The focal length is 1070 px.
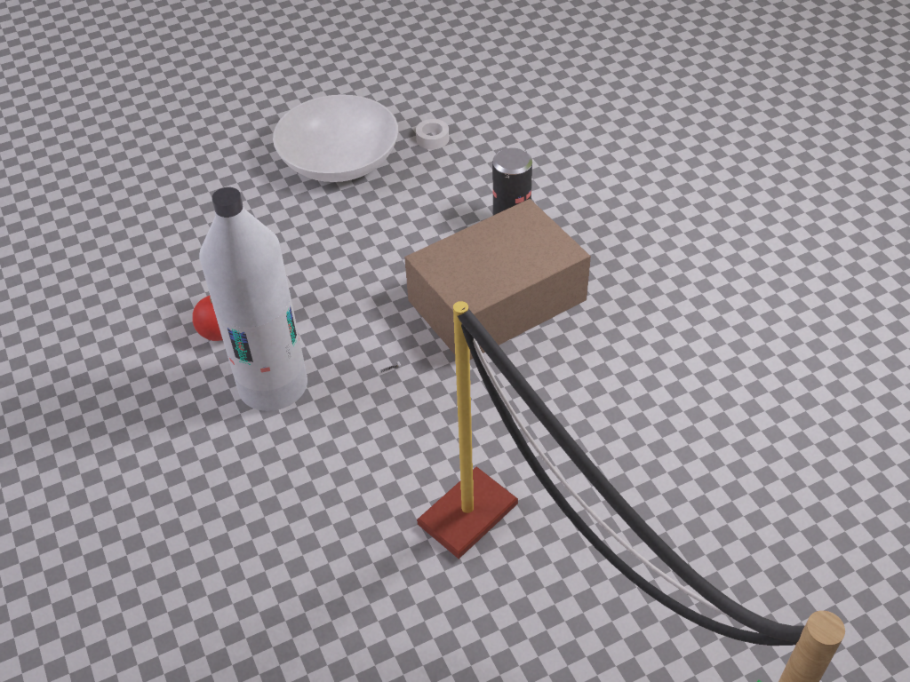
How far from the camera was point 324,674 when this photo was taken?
3.603 ft

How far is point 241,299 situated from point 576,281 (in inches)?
17.61

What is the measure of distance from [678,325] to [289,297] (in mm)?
510

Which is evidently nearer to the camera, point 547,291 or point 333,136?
point 547,291

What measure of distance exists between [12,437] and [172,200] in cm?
44.6

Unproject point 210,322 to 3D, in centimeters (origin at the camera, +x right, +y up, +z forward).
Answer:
(-31.1, 2.3, 136.2)

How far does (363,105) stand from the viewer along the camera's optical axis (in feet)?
5.435

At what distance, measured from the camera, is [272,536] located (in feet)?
3.958

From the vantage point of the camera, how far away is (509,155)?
1.425m

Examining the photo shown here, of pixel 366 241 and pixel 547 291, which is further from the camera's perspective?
pixel 366 241

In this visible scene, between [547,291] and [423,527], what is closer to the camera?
[423,527]

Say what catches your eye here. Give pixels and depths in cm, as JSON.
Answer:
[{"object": "box", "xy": [499, 274], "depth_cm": 135.0}, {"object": "bowl", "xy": [336, 137], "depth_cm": 166.6}]

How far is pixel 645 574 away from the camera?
1.163 meters

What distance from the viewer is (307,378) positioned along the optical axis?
135.1cm

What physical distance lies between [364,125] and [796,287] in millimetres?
690

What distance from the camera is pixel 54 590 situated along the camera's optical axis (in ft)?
3.836

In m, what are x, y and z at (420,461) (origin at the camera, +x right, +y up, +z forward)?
(-0.040, -0.142, 1.268)

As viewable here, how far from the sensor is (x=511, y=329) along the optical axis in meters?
1.375
